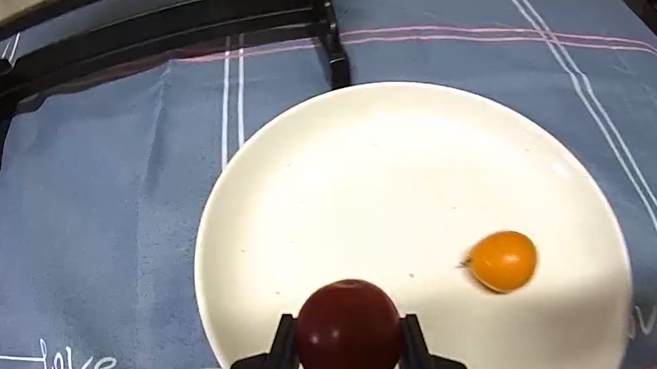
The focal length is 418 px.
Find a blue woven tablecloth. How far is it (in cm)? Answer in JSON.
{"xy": [75, 209], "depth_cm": 25.9}
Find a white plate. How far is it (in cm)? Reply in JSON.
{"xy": [347, 168], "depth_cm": 27.5}
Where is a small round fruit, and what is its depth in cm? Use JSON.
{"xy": [348, 337], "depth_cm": 10.4}
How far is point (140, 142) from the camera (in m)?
0.291
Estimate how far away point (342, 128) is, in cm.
28.0
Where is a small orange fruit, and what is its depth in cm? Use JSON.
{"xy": [503, 261], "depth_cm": 21.5}
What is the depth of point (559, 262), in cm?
24.0
